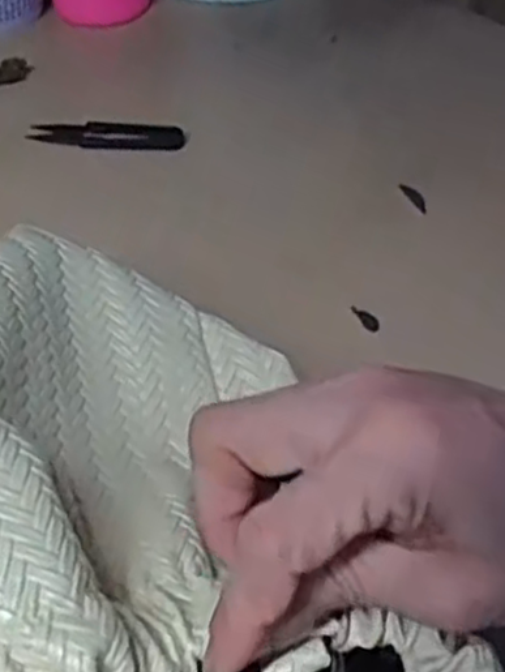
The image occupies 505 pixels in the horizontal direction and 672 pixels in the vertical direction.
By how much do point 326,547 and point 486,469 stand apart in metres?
0.045

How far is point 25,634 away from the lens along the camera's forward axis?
24.1cm

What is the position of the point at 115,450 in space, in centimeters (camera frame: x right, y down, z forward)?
(-5.3, 4.4, 34.8)

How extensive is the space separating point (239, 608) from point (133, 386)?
5.40 inches

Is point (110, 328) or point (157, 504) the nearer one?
point (157, 504)

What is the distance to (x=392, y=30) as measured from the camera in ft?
2.123

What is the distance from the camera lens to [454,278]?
1.738 feet

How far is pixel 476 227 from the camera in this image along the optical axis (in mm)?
544

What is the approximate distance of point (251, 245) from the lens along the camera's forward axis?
517mm

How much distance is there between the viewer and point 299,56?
653mm

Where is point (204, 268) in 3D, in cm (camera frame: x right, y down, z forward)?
(-2.8, -3.9, 51.5)

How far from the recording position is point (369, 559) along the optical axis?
253mm

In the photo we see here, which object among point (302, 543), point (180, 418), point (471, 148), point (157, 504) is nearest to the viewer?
point (302, 543)

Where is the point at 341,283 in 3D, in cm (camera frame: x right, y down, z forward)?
(5.0, -3.0, 51.9)

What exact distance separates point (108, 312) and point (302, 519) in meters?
0.167

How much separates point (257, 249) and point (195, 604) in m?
0.272

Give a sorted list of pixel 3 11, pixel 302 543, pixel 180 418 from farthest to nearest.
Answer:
1. pixel 3 11
2. pixel 180 418
3. pixel 302 543

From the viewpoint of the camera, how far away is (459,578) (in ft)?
0.800

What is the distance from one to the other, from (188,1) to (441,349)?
375 millimetres

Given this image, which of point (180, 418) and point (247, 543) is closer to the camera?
point (247, 543)

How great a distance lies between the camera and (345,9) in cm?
67.2

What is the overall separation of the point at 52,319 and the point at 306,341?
0.197 meters
